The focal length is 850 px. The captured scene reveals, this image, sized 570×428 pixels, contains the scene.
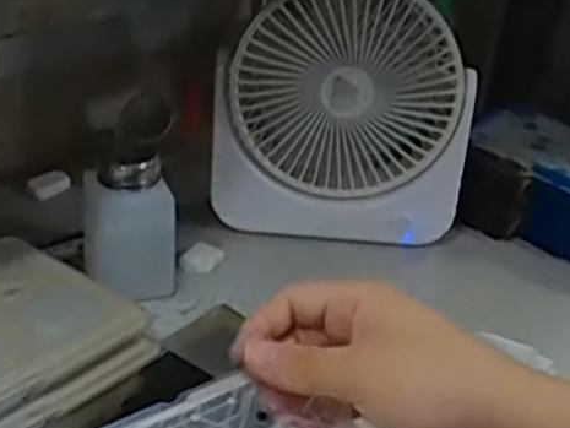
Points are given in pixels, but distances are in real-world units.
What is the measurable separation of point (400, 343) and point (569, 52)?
1.886 feet

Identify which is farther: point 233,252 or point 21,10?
point 233,252

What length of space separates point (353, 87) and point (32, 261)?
0.260 metres

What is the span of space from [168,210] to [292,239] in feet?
0.482

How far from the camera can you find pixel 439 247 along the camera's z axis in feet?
2.274

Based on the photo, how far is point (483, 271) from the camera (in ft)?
2.237

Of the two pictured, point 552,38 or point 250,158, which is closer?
point 250,158

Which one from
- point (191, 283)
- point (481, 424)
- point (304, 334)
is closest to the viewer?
point (481, 424)

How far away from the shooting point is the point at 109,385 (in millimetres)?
437

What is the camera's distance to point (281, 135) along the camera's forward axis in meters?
0.655

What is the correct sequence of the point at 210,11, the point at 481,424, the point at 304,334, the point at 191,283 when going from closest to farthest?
1. the point at 481,424
2. the point at 304,334
3. the point at 191,283
4. the point at 210,11

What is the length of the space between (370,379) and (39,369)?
0.532 ft

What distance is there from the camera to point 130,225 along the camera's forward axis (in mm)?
559

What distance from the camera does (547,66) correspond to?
34.08 inches

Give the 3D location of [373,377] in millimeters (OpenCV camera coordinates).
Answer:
(38, 71, 367)

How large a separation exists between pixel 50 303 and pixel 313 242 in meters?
0.270

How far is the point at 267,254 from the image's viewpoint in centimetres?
65.0

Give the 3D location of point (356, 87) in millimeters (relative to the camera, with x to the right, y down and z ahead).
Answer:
(52, -92, 617)

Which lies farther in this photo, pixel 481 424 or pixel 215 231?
pixel 215 231

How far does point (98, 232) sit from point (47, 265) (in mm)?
78

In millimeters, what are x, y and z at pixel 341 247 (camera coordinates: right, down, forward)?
(45, 26, 674)

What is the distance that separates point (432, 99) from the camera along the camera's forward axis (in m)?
0.628

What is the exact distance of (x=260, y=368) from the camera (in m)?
0.383
